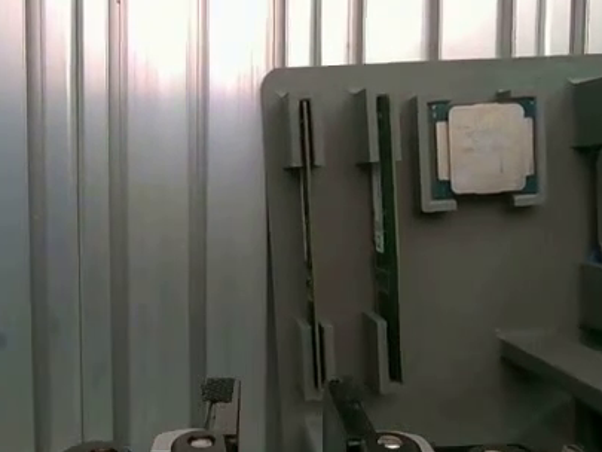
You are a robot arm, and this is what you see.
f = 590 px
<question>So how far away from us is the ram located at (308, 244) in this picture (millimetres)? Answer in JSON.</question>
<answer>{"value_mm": 289}</answer>
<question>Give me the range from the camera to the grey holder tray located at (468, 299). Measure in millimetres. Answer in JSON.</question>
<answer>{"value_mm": 311}</answer>
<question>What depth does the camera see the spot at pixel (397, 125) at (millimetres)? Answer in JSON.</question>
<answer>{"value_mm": 273}</answer>
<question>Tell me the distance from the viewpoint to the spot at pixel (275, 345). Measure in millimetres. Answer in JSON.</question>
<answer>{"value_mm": 302}</answer>
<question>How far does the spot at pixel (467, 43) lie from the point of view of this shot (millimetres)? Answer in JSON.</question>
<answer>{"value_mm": 308}</answer>
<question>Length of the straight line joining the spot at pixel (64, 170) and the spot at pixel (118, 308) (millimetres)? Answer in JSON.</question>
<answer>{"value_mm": 74}</answer>
